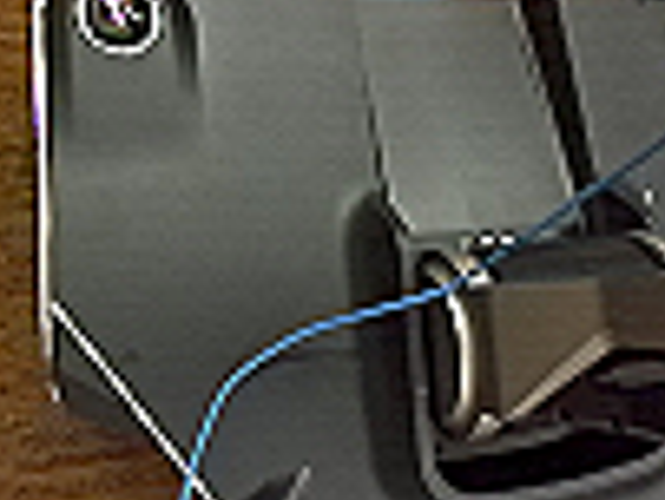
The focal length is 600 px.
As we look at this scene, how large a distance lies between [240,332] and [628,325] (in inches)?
9.76

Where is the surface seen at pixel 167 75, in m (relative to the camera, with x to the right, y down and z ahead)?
(-0.114, -0.123, 0.430)

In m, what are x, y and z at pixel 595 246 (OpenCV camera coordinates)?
(0.177, -0.002, 0.387)

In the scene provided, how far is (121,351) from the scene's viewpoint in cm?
39.4

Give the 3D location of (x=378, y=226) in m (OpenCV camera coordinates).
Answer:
(0.034, -0.017, 0.435)

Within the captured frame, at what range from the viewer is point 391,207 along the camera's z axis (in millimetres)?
443

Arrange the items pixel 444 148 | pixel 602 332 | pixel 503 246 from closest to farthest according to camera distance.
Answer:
1. pixel 602 332
2. pixel 503 246
3. pixel 444 148

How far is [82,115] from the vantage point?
0.416 meters

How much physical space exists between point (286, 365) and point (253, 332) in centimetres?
3.1

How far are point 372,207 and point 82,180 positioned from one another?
0.195 m

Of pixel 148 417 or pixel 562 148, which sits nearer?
pixel 148 417

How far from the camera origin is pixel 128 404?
390 mm

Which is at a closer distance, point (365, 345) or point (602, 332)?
point (602, 332)

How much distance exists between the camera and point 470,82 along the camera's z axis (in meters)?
0.524

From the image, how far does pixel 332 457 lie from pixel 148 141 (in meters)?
0.247

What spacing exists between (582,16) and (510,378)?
375 mm

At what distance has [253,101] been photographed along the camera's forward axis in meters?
0.439

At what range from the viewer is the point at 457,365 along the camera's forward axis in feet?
1.121

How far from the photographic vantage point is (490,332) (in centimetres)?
33.2

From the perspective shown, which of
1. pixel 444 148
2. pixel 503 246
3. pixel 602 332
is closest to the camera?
pixel 602 332

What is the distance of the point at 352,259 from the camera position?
42.6cm

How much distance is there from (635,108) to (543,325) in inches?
12.79
